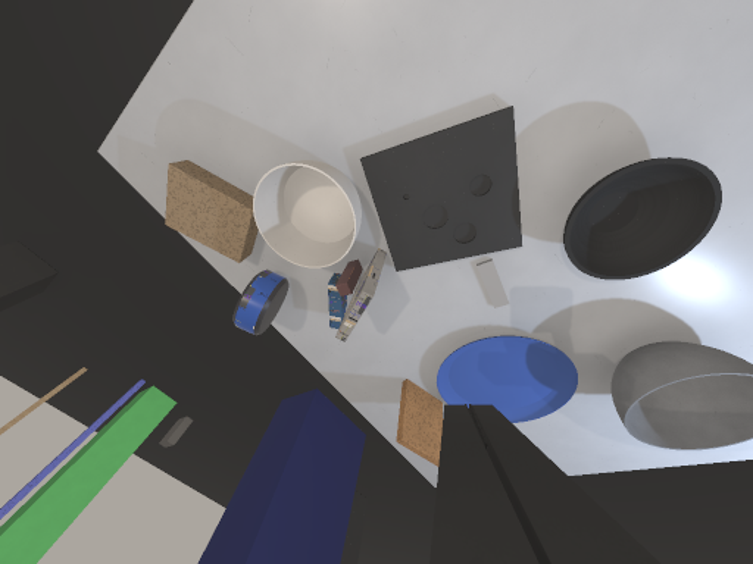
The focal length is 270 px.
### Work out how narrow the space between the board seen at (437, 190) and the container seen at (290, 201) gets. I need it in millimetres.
14

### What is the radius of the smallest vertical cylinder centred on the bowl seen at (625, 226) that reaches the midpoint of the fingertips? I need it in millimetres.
170

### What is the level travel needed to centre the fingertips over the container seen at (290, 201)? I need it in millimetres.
141

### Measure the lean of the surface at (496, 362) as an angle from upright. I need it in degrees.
90

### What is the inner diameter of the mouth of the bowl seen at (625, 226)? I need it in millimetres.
104

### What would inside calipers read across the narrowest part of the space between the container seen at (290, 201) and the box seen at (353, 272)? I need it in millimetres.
23

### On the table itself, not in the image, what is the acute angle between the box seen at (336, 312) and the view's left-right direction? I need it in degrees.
87

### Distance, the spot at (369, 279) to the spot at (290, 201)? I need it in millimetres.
144

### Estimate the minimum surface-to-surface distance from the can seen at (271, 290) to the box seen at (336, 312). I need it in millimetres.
58

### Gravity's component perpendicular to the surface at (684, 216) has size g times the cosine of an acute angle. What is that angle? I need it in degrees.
54

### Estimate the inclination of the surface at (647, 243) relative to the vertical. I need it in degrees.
44

